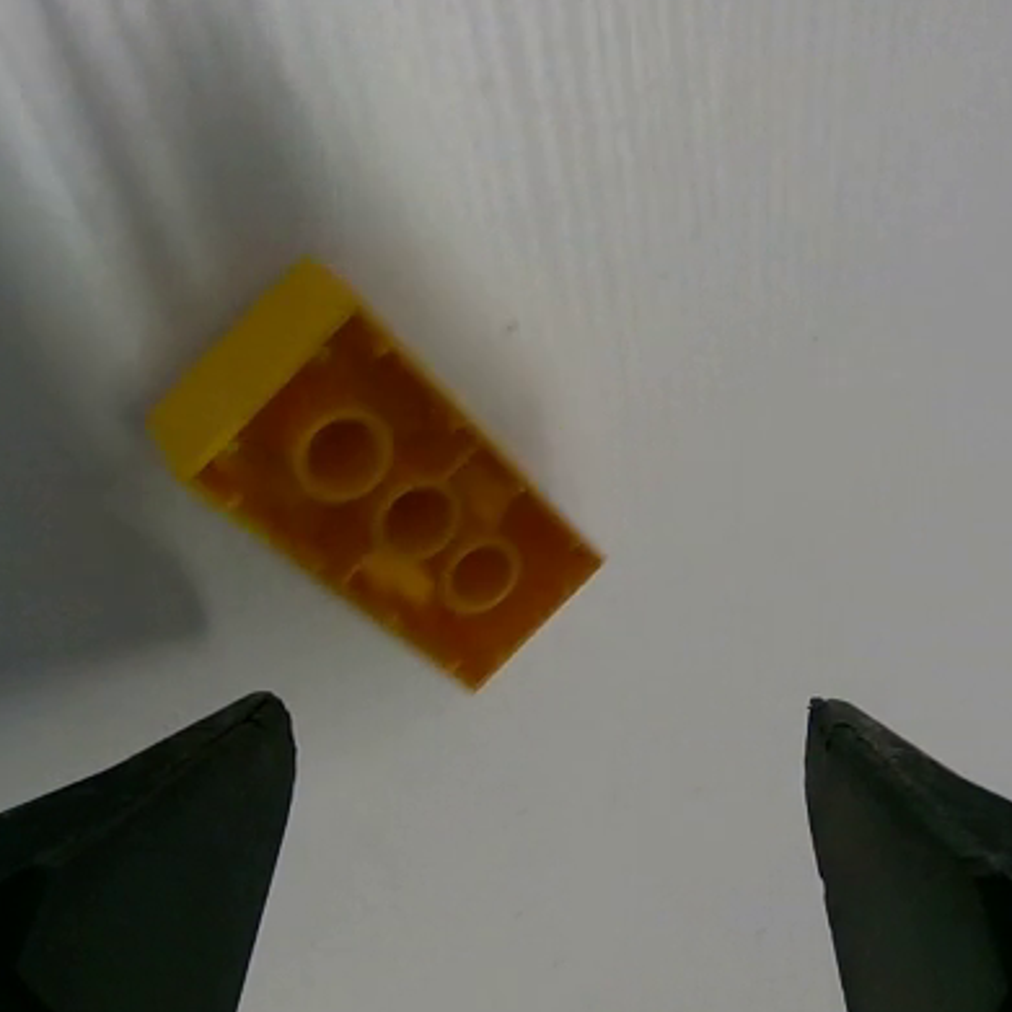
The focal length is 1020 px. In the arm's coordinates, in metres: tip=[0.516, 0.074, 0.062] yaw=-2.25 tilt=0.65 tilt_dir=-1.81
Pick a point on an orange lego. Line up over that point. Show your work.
Orange lego: pixel (304, 425)
Spot straight below the gripper: (471, 642)
Gap right in the image ~ -0.021 m
Gap up in the image ~ 0.043 m
Image right, in the arm's axes = (cos(yaw), sin(yaw)) = (cos(-2.25), sin(-2.25)) = (-0.628, -0.778)
Image up, in the arm's axes = (-sin(yaw), cos(yaw)) = (0.778, -0.628)
Move = gap right * image right + gap up * image up = -0.021 * (-0.628, -0.778) + 0.043 * (0.778, -0.628) = (0.047, -0.011) m
Goal = tip + move = (0.516, 0.074) + (0.047, -0.011) = (0.563, 0.063) m
Distance to move = sqrt(0.047**2 + (-0.011)**2) = 0.048 m
Lined up before moving (within 0.02 m)? 0.048 >= 0.02, so no
